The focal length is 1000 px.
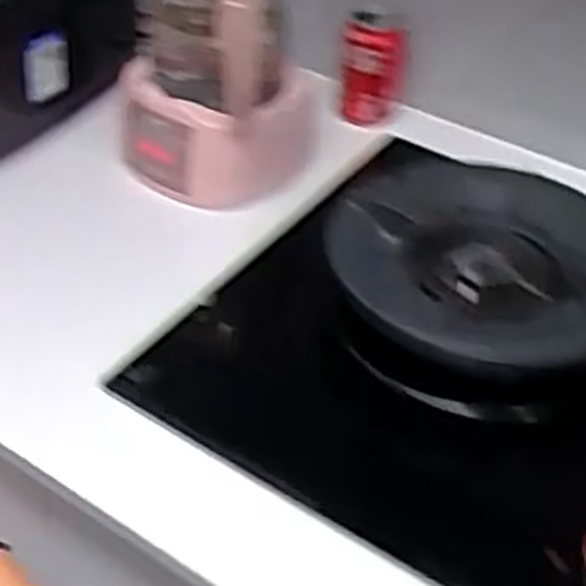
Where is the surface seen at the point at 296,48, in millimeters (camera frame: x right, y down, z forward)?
(4, -254, 1028)

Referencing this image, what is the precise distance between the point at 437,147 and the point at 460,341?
1.158 ft

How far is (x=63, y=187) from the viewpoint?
0.955m

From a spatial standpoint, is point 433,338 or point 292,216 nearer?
point 433,338

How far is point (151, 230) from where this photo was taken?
3.078 feet

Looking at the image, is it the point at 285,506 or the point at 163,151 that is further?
the point at 163,151

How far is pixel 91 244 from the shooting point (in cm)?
94.3

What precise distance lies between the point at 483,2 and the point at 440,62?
10.8cm

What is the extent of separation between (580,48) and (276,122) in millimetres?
456

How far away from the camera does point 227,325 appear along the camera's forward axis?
42.80 inches

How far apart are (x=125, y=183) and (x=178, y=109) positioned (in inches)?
3.75

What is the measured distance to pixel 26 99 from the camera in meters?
0.972

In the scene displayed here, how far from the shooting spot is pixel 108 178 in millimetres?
951

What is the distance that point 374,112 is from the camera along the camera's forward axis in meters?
1.063

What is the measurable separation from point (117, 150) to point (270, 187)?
159 mm

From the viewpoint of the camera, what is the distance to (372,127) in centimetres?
107.2

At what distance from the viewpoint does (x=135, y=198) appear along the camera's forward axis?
943 millimetres

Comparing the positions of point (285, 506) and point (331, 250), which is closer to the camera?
point (285, 506)

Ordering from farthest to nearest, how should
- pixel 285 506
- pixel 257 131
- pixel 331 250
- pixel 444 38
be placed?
pixel 444 38
pixel 257 131
pixel 331 250
pixel 285 506

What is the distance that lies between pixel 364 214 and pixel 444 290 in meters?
0.101

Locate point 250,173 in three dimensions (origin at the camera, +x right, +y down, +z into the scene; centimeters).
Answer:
(-3.9, -11.0, 90.9)

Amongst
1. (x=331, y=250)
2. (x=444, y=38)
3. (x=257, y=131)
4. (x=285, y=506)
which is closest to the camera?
(x=285, y=506)

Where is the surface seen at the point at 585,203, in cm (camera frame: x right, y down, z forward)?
(25.4, -7.8, 87.9)
